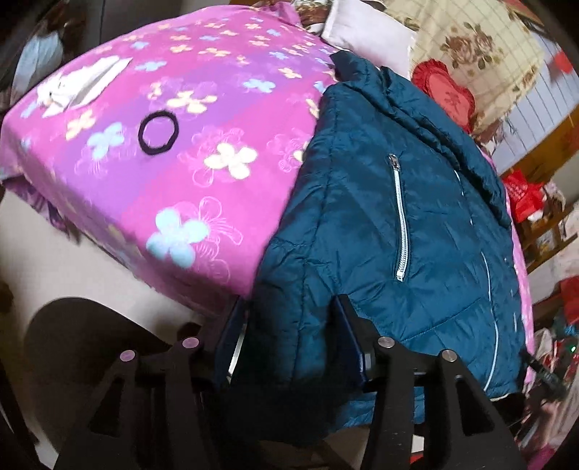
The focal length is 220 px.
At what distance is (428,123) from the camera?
0.903 feet

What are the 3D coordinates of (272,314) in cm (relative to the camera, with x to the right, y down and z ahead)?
(-0.8, 3.5, 10.4)

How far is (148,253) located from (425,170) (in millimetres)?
290

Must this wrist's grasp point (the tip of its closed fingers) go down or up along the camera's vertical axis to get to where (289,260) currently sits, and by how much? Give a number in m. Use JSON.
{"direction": "up", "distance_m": 0.025}

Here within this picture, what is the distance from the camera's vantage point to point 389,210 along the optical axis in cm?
15.9

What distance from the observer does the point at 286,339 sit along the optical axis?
9.8 cm

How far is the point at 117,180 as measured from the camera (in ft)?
0.37

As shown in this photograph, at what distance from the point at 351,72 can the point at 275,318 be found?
15.06 inches

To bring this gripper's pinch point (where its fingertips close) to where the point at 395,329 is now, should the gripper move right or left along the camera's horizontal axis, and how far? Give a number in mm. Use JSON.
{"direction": "right", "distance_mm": 66}

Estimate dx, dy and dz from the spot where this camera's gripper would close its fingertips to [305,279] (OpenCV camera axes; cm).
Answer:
(0.8, -1.6, -1.9)

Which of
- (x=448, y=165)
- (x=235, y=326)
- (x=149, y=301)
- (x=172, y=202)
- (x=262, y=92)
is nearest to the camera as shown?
(x=235, y=326)

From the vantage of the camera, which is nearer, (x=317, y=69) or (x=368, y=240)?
(x=368, y=240)

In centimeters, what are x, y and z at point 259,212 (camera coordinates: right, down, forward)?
(-1.9, -1.9, 14.1)

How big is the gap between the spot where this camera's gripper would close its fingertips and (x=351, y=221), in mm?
62

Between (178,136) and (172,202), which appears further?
(178,136)

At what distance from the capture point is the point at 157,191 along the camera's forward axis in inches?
4.75

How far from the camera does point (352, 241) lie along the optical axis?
0.428 feet

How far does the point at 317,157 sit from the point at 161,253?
0.13 meters

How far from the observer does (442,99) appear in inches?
28.66

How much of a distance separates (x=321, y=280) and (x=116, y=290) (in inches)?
21.18

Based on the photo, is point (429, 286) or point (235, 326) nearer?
point (235, 326)

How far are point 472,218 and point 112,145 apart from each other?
17.63 inches

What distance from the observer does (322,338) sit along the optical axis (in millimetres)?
102

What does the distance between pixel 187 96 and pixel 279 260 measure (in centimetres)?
18.8

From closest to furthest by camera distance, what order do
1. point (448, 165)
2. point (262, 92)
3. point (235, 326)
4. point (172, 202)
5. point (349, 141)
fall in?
point (235, 326), point (172, 202), point (349, 141), point (262, 92), point (448, 165)

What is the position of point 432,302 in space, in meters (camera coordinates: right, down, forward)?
(0.105, 0.044, 0.135)

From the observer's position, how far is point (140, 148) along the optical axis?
12.6 cm
